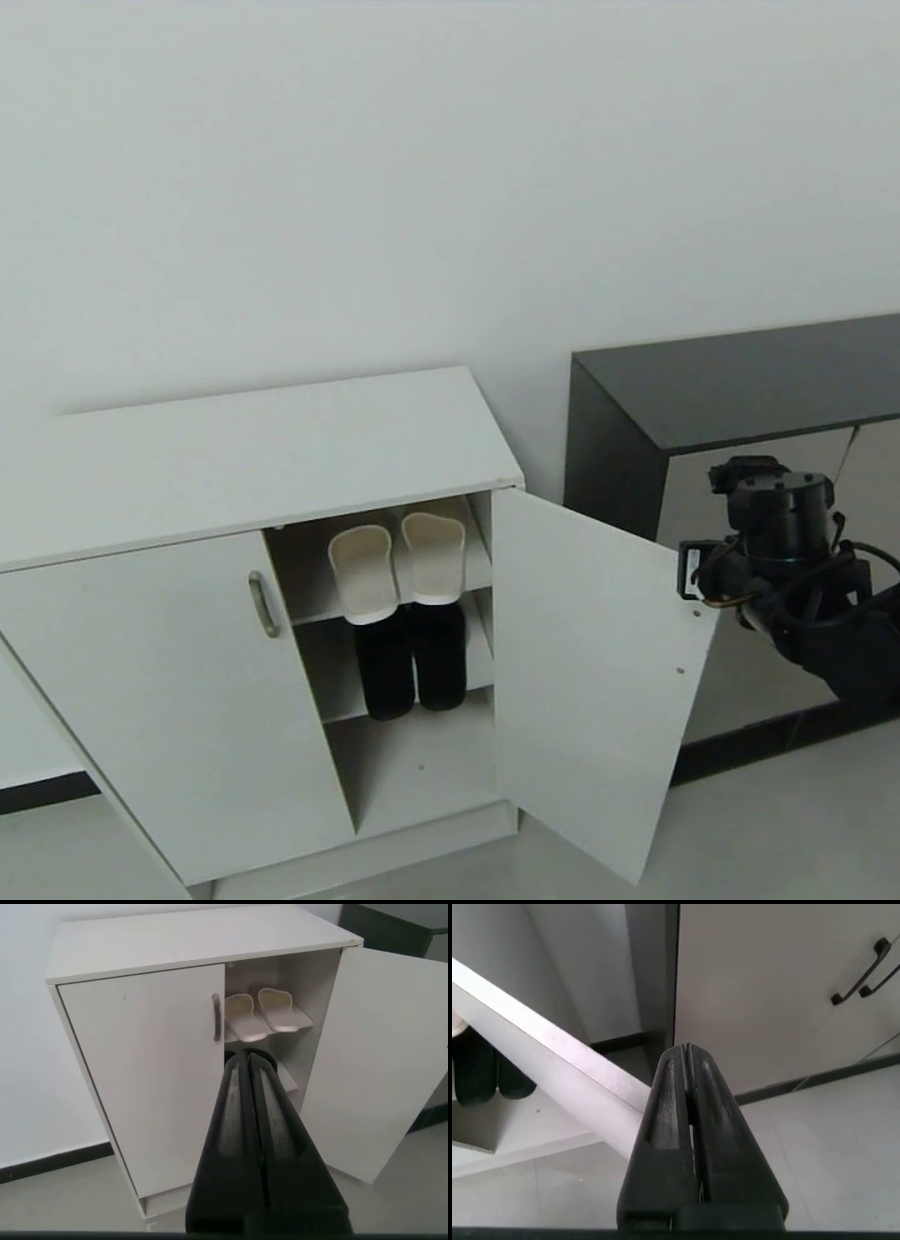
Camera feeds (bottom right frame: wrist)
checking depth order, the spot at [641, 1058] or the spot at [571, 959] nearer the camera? the spot at [571, 959]
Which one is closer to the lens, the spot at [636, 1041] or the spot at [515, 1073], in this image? the spot at [515, 1073]
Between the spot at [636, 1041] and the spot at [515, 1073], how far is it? approximately 498 mm
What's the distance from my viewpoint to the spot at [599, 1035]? approximately 962 mm
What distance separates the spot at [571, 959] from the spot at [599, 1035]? approximately 333 mm
